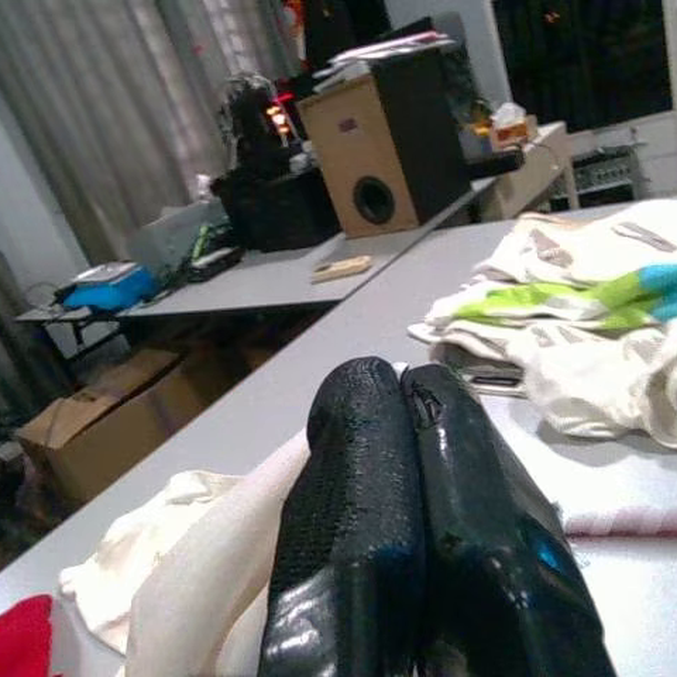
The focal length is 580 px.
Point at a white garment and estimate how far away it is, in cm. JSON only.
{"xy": [102, 586], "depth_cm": 51.4}
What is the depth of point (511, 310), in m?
0.647
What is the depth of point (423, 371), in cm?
8.7
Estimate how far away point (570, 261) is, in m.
0.690
